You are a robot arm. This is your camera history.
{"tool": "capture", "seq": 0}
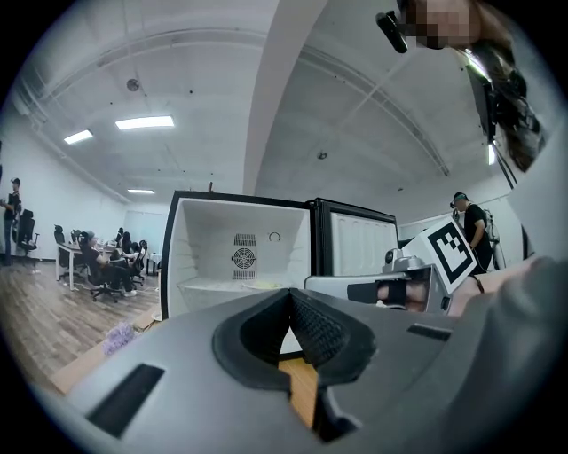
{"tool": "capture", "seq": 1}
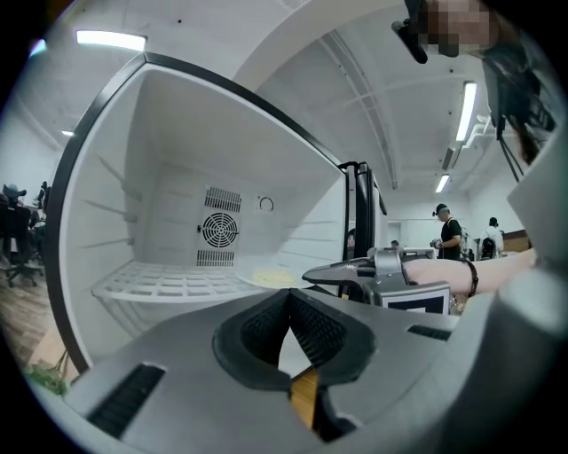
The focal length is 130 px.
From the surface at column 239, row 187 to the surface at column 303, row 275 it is 26 cm.
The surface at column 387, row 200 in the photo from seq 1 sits 426 cm from the camera.
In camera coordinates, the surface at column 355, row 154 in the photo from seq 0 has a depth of 280 cm.
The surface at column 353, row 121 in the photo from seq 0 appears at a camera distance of 200 cm.
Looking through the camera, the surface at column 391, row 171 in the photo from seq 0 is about 308 cm away.
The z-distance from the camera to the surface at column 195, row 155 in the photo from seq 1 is 21 cm.
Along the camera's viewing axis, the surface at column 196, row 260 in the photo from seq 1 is 26 cm out.
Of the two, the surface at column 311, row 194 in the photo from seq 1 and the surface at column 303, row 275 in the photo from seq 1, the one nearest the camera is the surface at column 303, row 275 in the photo from seq 1.
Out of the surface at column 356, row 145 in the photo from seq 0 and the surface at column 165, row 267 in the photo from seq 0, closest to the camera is the surface at column 165, row 267 in the photo from seq 0.
